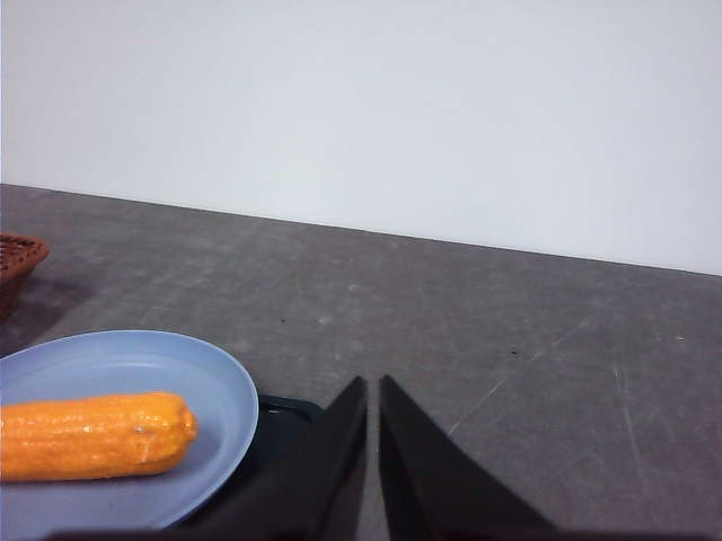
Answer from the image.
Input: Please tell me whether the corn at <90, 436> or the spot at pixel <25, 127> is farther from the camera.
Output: The spot at pixel <25, 127> is more distant.
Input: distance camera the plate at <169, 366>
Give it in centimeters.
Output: Approximately 39.0 cm.
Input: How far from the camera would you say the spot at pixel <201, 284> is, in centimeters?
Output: Looks like 55.7 cm.
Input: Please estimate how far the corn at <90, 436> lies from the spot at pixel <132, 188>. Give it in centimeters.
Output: Looks like 57.4 cm.
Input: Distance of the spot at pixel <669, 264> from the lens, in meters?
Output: About 0.731 m.
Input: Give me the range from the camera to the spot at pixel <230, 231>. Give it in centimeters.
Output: It's about 70.9 cm away.
